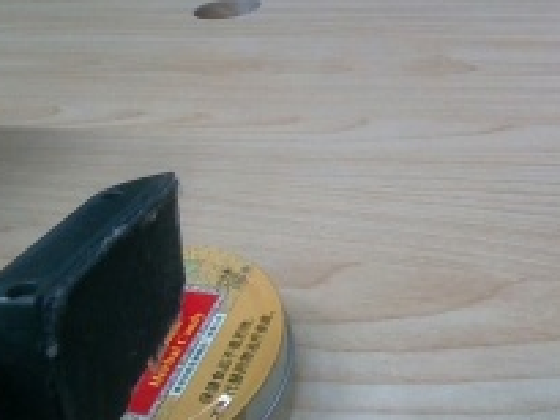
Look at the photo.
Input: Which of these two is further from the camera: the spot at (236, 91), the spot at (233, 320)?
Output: The spot at (236, 91)
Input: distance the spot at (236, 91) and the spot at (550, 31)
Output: Roughly 18.9 cm
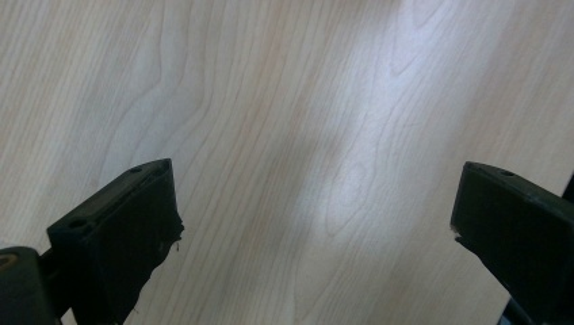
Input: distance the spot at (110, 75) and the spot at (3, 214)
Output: Roughly 9.5 cm
